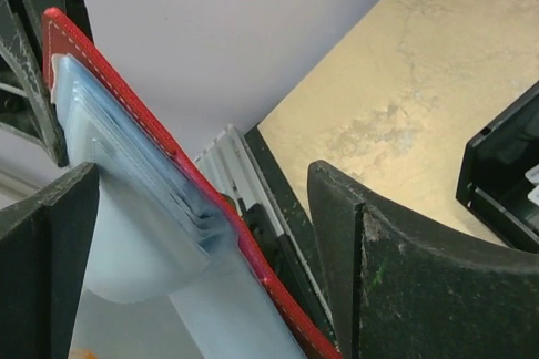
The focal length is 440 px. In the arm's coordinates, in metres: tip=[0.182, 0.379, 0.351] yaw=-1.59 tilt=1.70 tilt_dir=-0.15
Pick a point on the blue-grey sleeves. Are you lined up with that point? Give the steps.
Blue-grey sleeves: pixel (122, 141)
Spot straight below the gripper: (203, 170)
Offset right in the image ≈ 0.000 m
Offset up in the image ≈ -0.009 m, ignoring height (the point only appears above the landing spot because of the viewpoint)
Image right, in the arm's axes = (cos(yaw), sin(yaw)) = (cos(-1.59), sin(-1.59)) = (-0.019, -1.000)
Image up, in the arm's axes = (-sin(yaw), cos(yaw)) = (1.000, -0.019)
Move = offset right × image right + offset up × image up = 0.000 × (-0.019, -1.000) + (-0.009) × (1.000, -0.019) = (-0.009, 0.000) m
Goal = tip + move = (0.182, 0.379) + (-0.009, 0.000) = (0.173, 0.379) m
Distance to move = √((-0.009)² + 0.000²) = 0.009 m
Lined up (within 0.02 m)? 0.009 < 0.02, so yes
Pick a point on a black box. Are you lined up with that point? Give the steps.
Black box: pixel (509, 174)
Spot straight below the gripper: (203, 170)
Offset right in the image ≈ 0.059 m
Offset up in the image ≈ 0.151 m
Image right, in the arm's axes = (cos(yaw), sin(yaw)) = (cos(-1.59), sin(-1.59)) = (-0.019, -1.000)
Image up, in the arm's axes = (-sin(yaw), cos(yaw)) = (1.000, -0.019)
Move = offset right × image right + offset up × image up = 0.059 × (-0.019, -1.000) + 0.151 × (1.000, -0.019) = (0.150, -0.062) m
Goal = tip + move = (0.182, 0.379) + (0.150, -0.062) = (0.332, 0.317) m
Distance to move = √(0.150² + (-0.062)²) = 0.162 m
Lined up (within 0.02 m)? 0.162 ≥ 0.02, so no
